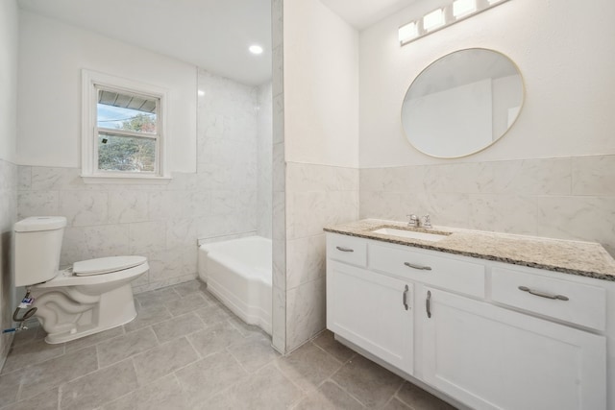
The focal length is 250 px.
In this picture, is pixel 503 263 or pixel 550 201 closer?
pixel 503 263

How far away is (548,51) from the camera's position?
136 centimetres

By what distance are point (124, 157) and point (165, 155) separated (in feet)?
1.24

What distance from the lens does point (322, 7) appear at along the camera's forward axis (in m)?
1.86

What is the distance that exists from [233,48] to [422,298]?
2.81 m

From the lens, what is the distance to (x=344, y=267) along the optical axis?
1605 mm

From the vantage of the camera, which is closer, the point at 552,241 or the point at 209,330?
the point at 552,241

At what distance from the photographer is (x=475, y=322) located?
3.58 feet

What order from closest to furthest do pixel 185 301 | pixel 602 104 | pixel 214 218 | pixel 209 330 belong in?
pixel 602 104, pixel 209 330, pixel 185 301, pixel 214 218

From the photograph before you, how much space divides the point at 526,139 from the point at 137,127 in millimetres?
3330

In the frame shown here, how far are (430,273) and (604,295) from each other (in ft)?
1.82

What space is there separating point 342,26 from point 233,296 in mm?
2502

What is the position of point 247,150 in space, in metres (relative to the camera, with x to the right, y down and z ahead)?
(-0.82, -0.75, 3.37)

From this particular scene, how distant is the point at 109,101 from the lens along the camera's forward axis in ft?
8.13

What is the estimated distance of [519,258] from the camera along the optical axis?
0.99 meters

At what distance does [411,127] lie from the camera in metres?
1.87

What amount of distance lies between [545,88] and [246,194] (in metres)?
3.00

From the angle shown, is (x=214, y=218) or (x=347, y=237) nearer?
(x=347, y=237)

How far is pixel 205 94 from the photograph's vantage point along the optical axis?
118 inches

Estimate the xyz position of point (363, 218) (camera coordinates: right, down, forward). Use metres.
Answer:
(0.50, 0.12, 2.19)

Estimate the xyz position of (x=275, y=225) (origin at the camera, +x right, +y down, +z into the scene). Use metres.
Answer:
(-0.22, 0.14, 1.70)

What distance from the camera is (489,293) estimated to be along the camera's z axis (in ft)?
3.48

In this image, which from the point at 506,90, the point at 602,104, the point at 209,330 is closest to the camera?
the point at 602,104
